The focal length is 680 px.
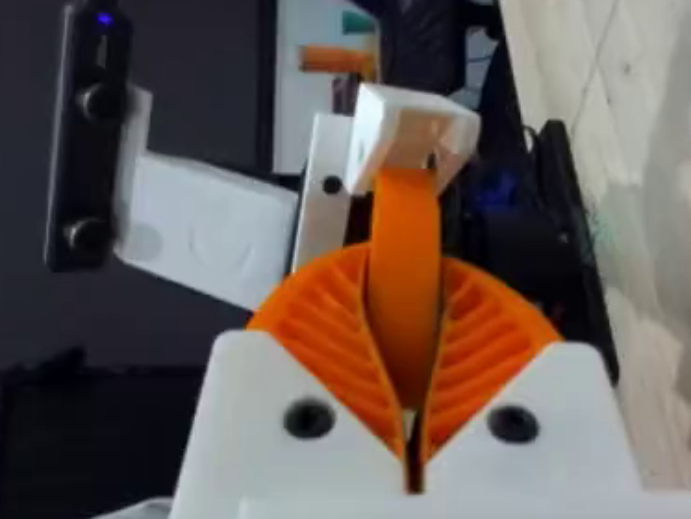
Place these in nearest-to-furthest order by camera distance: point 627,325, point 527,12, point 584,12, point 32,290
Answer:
point 627,325, point 584,12, point 527,12, point 32,290

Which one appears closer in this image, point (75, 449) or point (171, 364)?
point (75, 449)

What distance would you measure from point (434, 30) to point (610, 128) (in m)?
0.559

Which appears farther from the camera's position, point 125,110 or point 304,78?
point 304,78

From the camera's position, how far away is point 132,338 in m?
2.547

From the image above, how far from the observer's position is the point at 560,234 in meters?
0.464

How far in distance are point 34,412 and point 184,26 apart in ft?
5.827

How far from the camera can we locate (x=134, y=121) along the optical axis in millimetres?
349

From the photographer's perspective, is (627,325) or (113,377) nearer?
(627,325)

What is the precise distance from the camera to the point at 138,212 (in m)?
0.346

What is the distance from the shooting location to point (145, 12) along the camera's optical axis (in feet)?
10.034

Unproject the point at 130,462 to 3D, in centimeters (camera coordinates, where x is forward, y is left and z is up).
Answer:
(217.4, 66.2, -62.9)

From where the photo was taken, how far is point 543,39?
0.548 metres

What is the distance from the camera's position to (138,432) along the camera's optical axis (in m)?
2.209

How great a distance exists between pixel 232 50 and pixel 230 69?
0.306 feet

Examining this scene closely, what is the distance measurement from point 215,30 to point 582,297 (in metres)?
2.958

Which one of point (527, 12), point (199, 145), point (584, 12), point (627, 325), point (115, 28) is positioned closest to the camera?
point (115, 28)

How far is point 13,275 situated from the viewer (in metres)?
2.533

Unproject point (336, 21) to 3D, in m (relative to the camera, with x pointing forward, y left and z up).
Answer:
(3.235, 0.042, 1.145)

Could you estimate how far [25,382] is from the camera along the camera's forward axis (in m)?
2.207

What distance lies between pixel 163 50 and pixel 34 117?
0.653 metres

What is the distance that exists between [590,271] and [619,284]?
3.4cm

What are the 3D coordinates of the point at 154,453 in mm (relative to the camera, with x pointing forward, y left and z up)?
(2190, 593, -606)
